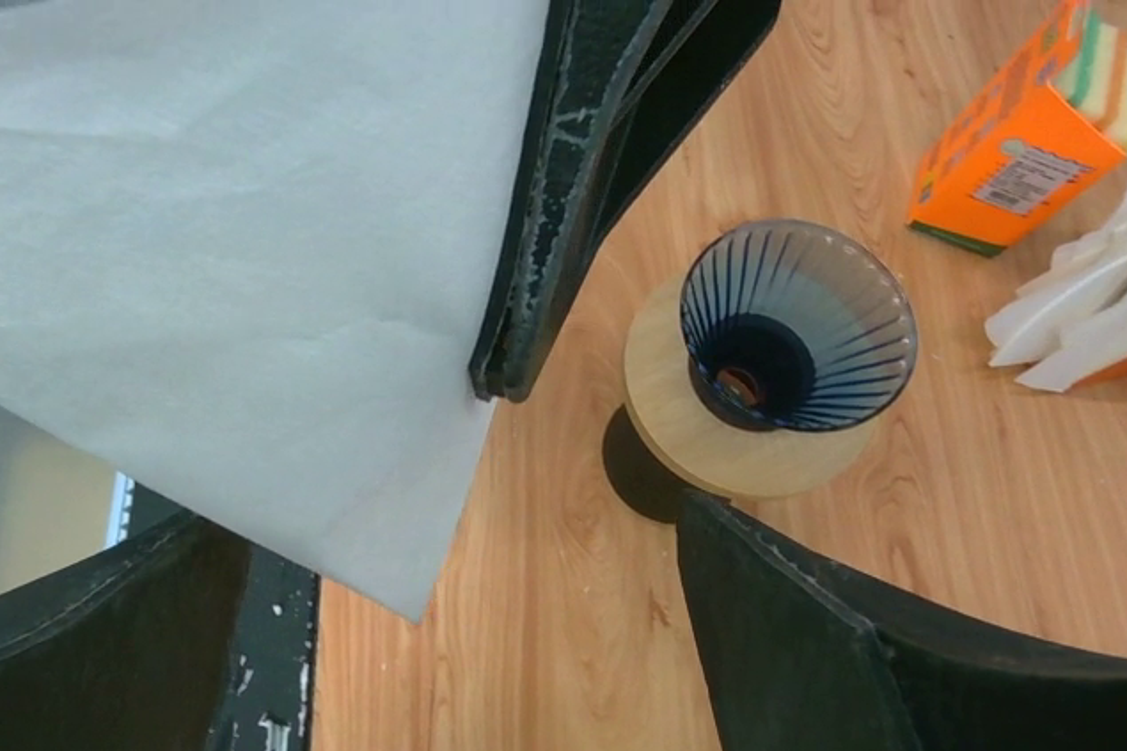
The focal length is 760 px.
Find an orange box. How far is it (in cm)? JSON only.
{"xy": [1021, 151], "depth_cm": 45.8}
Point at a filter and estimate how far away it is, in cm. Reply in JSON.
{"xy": [797, 318], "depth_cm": 35.5}
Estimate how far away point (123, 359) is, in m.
0.084
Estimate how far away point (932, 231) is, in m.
0.546
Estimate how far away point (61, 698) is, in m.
0.081
